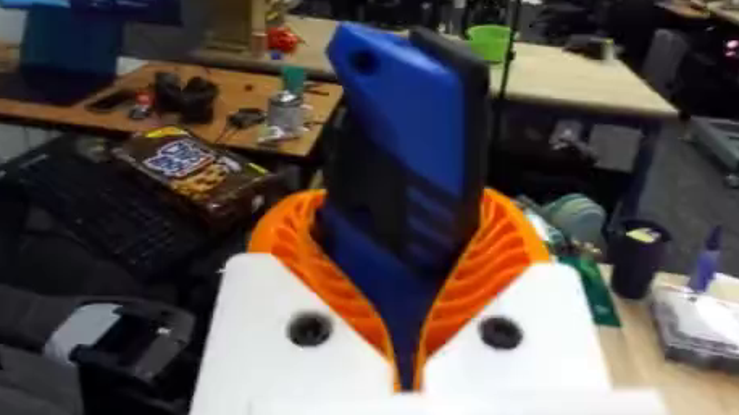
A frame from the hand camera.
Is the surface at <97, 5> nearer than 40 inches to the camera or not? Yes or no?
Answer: no
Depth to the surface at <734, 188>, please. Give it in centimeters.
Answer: 349.4
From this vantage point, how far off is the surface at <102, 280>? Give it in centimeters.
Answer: 217.2
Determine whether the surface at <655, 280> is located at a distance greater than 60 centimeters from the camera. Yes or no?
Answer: yes
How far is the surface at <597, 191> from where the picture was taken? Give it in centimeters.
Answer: 241.1
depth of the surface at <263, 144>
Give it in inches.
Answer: 58.3
